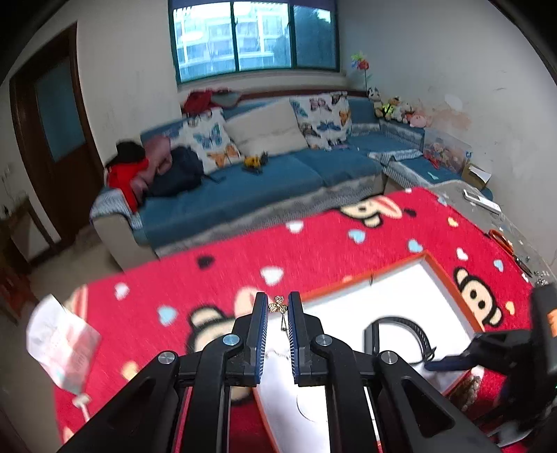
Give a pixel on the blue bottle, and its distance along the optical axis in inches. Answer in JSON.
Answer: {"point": null, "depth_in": null}
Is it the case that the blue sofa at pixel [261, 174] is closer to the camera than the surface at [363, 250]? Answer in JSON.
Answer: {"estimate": false}
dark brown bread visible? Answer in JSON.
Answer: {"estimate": false}
